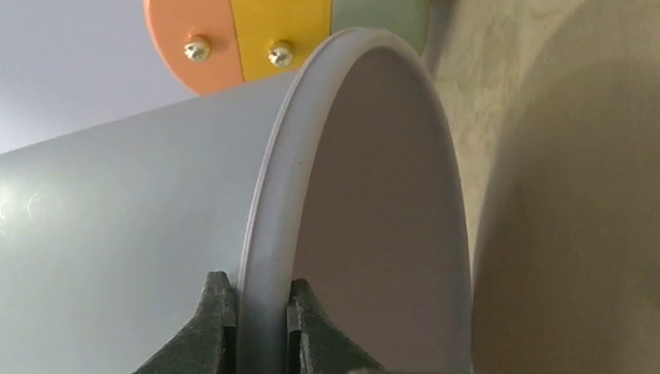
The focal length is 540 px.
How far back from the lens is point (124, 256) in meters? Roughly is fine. 0.14
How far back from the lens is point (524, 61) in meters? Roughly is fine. 0.26
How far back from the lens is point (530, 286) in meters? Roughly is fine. 0.24
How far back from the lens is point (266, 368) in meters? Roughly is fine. 0.11
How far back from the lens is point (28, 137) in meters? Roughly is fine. 0.71
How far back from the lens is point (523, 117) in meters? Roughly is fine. 0.26
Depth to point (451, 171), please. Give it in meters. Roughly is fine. 0.24
